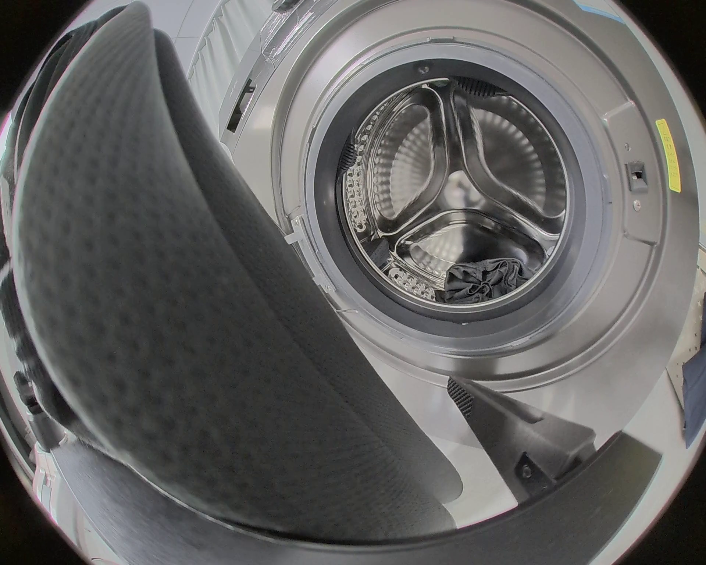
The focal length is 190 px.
- Give the depth of pixel (396, 171) relative to the camera. Report lengths in cm. Round it. Number only.
= 43
- Can you tell if pixel (409, 349) is more than 10 cm away from the camera? Answer yes or no.
= Yes.
- Checking: how far is pixel (324, 150) from my camera right now in cm? Round it. Number only.
= 19
- Pixel (425, 151) — depth in cm? Round it. Number only.
= 35
- Measure pixel (338, 231) to pixel (409, 349), straight line. Report lengths in cm. Round it. Number only.
= 20
- Give me the depth of pixel (338, 231). Report lengths in cm. Round it. Number only.
= 28
- Estimate depth: pixel (471, 353). Report lengths in cm. Round it. Number only.
= 19
